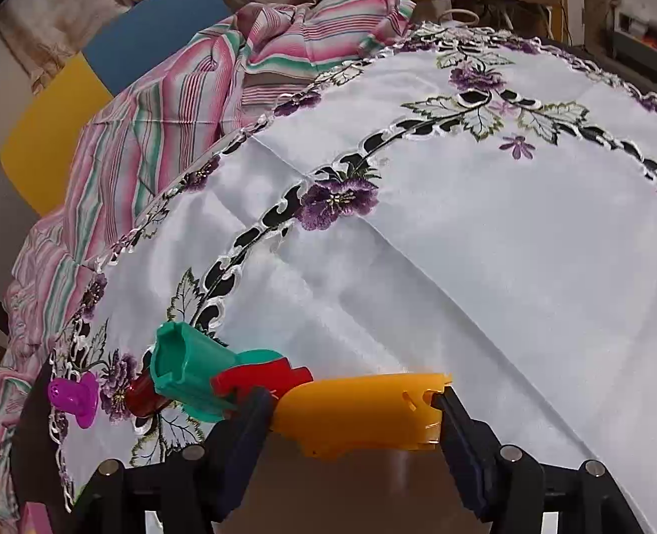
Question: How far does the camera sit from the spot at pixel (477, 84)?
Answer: Approximately 24.8 centimeters.

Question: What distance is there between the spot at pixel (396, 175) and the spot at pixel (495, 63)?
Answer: Approximately 24.1 centimeters.

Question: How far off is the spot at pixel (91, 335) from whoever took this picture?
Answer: Approximately 25.4 centimeters.

